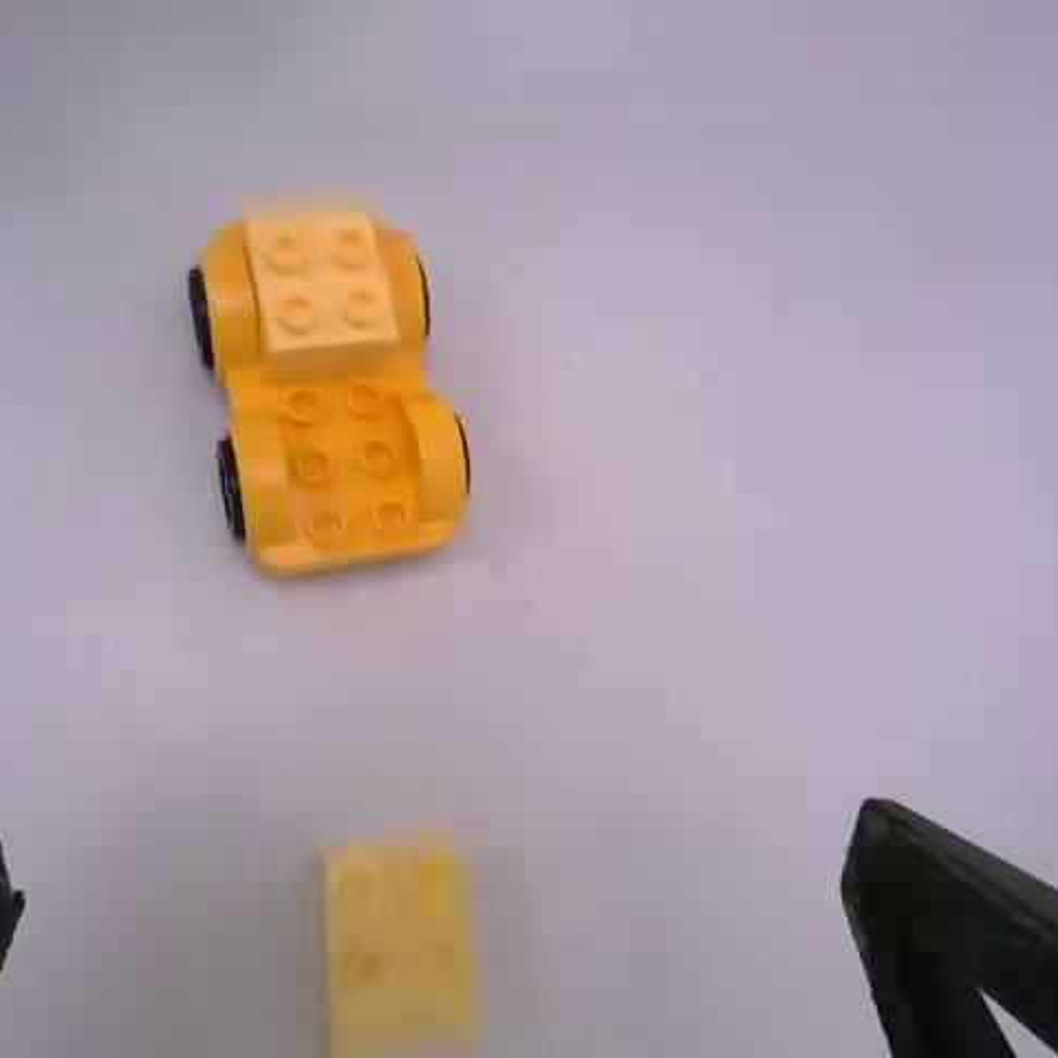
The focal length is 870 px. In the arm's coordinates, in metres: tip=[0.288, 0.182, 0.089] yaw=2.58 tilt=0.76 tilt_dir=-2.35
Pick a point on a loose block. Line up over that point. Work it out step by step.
Loose block: at (400, 951)
Where the gripper would land: (327, 824)
Offset right in the picture ~ 0.014 m
Offset up in the picture ~ -0.026 m
Picture right, in the arm's axes = (cos(yaw), sin(yaw)) = (cos(2.58), sin(2.58)) = (-0.846, 0.533)
Picture up, in the arm's axes = (-sin(yaw), cos(yaw)) = (-0.533, -0.846)
Move = offset right * picture right + offset up * picture up = 0.014 * (-0.846, 0.533) + (-0.026) * (-0.533, -0.846) = (0.002, 0.029) m
Goal = tip + move = (0.288, 0.182) + (0.002, 0.029) = (0.290, 0.211) m
Length of the move = sqrt(0.002**2 + 0.029**2) = 0.029 m
Already lined up (within 0.02 m)? 0.029 >= 0.02, so no
